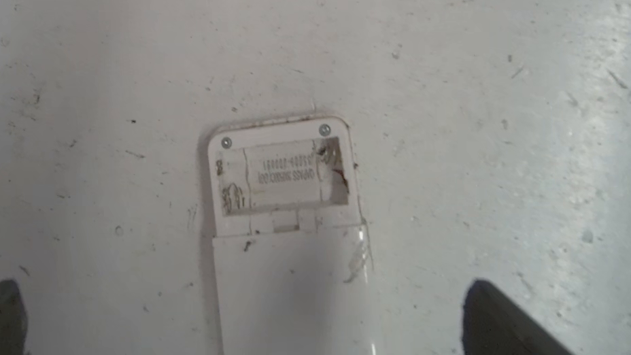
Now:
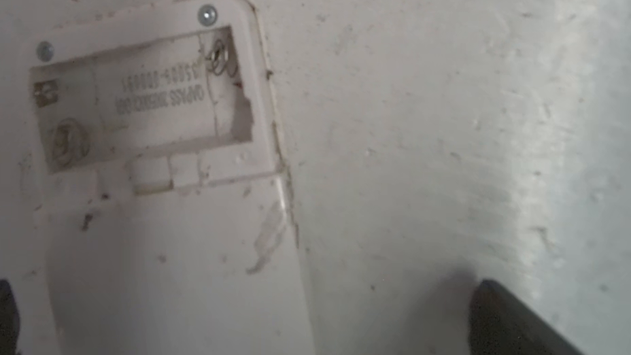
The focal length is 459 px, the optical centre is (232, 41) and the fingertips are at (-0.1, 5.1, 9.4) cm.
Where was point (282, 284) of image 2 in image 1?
[364, 291]
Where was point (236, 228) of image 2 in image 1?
[338, 255]
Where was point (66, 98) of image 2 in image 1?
[229, 171]
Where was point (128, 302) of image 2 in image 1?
[265, 300]
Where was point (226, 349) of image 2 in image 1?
[325, 334]
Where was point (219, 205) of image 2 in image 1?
[328, 240]
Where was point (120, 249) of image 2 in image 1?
[267, 264]
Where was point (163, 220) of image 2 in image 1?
[293, 248]
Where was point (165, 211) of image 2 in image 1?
[295, 242]
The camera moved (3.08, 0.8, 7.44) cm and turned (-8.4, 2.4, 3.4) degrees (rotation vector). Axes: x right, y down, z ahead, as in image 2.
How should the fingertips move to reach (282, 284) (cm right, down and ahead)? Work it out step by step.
Same point in image 1: (364, 291)
Lens distortion: small, but non-square pixels can throw off triangulation
Estimated depth ~ 9.1 cm
Right of the camera ~ 0.9 cm
Down from the camera ~ 4.5 cm
Offset = (right, down, depth) - fingertips = (0.9, 4.5, 9.1) - (-0.1, 5.1, 9.4) = (1.0, -0.6, -0.3) cm
Between the fingers? yes
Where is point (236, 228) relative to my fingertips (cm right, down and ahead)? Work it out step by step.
Same point in image 1: (338, 255)
Lens distortion: small
With the camera's turn undone = (338, 255) rotated by (8.4, -2.4, -3.4) degrees = (323, 171)
Disparity in x = 323 - 236 = 87 px
Pixels from centre = 323 - 232 = 91 px
Depth = (focal length * move right - pixels from centre * move ahead) / disparity = (459 * 3.08 - 91 * 7.44) / 87 = (1413.72 - 677.04) / 87 = 736.68 / 87 = 8.5 cm
Right of the camera ~ 0.0 cm
Down from the camera ~ 3.2 cm
Offset = (right, down, depth) - fingertips = (0.0, 3.2, 8.5) - (-0.1, 5.1, 9.4) = (0.1, -1.9, -0.9) cm
Between the fingers? no
